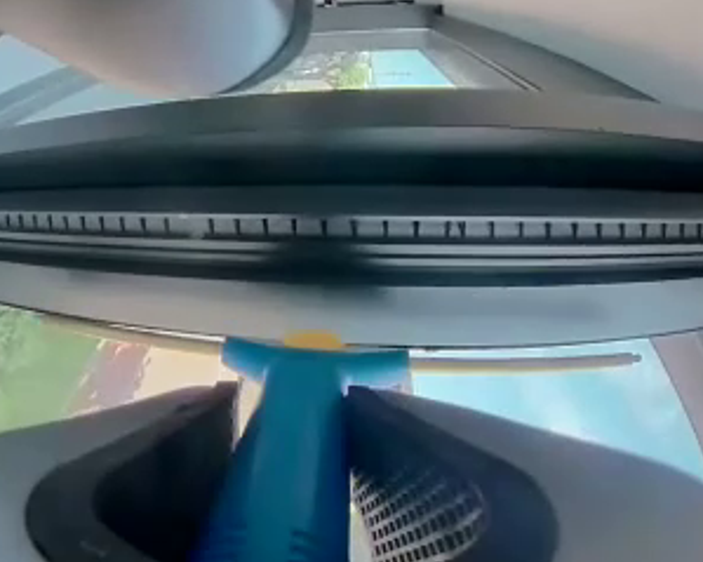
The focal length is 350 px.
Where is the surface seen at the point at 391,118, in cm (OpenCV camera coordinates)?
(2.2, -8.1, 16.7)

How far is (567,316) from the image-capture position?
0.190 meters

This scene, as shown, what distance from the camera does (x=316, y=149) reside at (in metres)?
0.165

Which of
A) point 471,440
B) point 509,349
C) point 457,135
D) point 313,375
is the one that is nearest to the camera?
point 471,440

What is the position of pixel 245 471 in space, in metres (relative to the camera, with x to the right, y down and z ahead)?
(-0.027, 0.053, 0.091)

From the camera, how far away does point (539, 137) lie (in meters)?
0.164

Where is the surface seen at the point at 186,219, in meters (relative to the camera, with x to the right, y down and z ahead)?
(-0.083, -0.029, 0.164)

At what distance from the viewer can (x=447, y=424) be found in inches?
3.39

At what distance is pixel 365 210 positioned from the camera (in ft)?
0.539

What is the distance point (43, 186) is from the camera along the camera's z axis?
0.174 meters

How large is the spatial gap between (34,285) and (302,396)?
0.734ft

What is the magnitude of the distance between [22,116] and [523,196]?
1.489m

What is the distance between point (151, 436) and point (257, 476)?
3.2 centimetres

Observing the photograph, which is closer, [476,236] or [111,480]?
[111,480]

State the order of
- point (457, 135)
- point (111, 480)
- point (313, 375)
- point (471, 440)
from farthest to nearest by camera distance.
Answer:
point (457, 135), point (313, 375), point (471, 440), point (111, 480)

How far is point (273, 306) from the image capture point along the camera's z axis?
18.7 centimetres

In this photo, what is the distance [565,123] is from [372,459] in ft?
0.595

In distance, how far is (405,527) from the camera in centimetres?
9.3

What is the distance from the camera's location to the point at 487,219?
161 millimetres

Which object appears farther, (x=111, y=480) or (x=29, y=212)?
(x=29, y=212)

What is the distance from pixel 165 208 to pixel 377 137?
4.54 inches

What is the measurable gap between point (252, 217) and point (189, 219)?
3.5 centimetres
